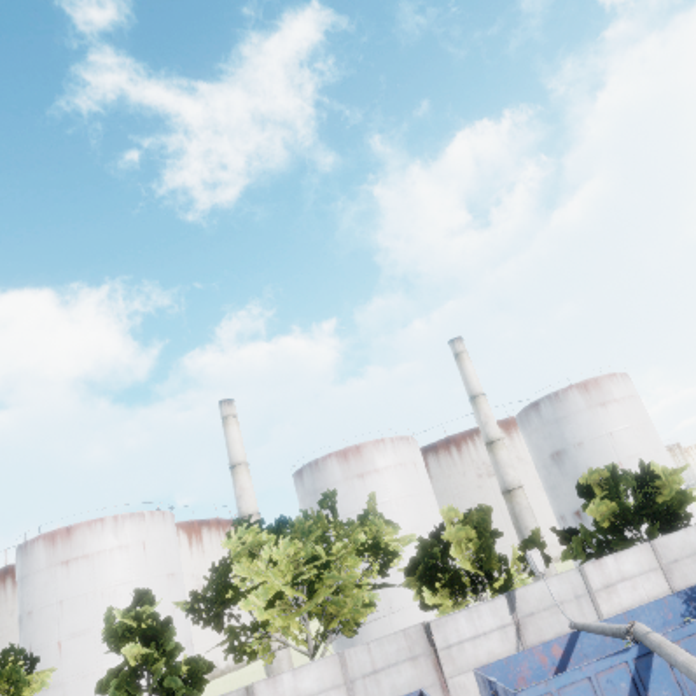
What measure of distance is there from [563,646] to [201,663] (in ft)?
49.0

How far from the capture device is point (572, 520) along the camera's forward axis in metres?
53.7

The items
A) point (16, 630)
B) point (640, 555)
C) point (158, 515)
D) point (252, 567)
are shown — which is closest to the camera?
point (640, 555)

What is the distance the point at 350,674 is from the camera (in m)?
19.0

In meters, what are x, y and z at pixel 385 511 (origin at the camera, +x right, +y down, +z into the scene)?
(3.56, 14.61, 49.71)

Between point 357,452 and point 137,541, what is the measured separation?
20430mm

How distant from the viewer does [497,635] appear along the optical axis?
19.2 metres

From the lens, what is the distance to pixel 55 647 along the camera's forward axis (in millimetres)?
45923

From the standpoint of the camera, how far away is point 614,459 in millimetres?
51789

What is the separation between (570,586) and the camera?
65.6 feet

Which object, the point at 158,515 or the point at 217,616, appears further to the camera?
the point at 158,515

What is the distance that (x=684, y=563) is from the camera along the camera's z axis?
20259 mm

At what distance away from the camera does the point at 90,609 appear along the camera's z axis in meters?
46.8

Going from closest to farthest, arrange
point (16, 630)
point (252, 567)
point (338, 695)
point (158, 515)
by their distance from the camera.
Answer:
1. point (338, 695)
2. point (252, 567)
3. point (158, 515)
4. point (16, 630)

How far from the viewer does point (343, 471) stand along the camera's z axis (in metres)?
51.4

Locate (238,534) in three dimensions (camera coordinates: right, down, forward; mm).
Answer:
(-4269, 7535, 23072)

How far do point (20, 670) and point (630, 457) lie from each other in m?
49.2

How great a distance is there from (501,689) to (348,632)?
10.7 m

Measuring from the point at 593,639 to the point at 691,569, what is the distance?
6425 mm

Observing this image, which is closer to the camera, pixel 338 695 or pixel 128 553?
pixel 338 695

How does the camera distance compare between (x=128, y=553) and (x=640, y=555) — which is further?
(x=128, y=553)

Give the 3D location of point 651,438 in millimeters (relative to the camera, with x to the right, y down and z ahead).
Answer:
(30285, 9087, 53245)

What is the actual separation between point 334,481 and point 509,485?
16.2 meters
